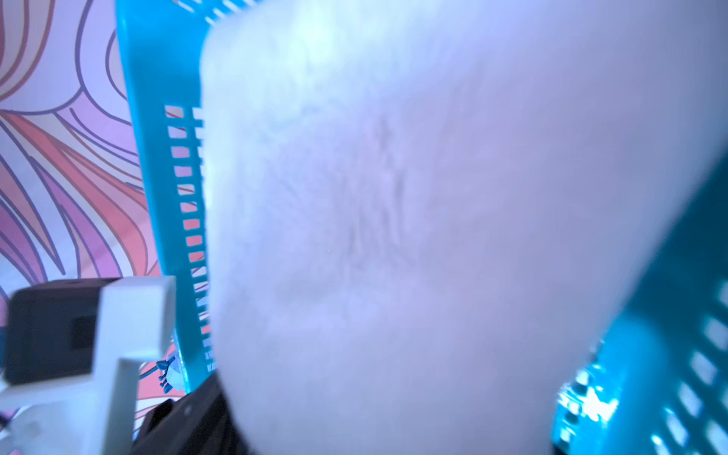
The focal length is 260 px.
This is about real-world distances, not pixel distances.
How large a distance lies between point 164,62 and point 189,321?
164 millimetres

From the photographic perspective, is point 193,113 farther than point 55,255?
No

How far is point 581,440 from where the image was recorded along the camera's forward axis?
11.2 cm

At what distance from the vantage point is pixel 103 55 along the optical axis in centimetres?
31.2

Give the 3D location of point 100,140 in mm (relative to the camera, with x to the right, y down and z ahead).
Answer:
(-333, -104, 330)

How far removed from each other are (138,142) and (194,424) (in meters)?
0.163

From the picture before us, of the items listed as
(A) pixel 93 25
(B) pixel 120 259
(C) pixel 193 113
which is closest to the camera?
(C) pixel 193 113

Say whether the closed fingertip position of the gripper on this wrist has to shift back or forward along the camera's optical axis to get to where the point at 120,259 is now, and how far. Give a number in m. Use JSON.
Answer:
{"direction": "forward", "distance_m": 0.275}

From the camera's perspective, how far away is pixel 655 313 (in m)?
0.091

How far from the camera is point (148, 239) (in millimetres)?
373

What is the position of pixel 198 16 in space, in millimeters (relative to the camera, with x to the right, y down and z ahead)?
(-84, -104, 135)

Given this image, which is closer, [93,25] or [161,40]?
[161,40]

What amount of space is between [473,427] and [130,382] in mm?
136

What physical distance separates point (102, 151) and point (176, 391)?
0.319m

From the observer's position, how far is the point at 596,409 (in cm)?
10.6

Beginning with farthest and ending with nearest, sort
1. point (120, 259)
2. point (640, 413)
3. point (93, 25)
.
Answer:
point (120, 259) → point (93, 25) → point (640, 413)

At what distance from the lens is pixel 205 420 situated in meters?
0.073

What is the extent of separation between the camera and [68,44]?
30.7cm

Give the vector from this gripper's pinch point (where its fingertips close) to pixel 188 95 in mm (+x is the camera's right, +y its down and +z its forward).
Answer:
(-112, -131, 73)

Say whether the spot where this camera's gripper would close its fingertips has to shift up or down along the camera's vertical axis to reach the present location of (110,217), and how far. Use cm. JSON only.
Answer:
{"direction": "up", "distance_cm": 6.4}

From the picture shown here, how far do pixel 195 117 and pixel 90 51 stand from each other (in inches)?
11.24

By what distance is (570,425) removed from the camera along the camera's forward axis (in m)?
0.114

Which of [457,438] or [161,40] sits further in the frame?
[161,40]

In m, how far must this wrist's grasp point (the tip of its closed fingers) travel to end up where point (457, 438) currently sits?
0.039

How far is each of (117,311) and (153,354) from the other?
2.3 cm

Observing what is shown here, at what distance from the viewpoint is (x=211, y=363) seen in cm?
20.9

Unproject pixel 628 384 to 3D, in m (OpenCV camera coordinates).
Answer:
(0.105, 0.057, 0.098)
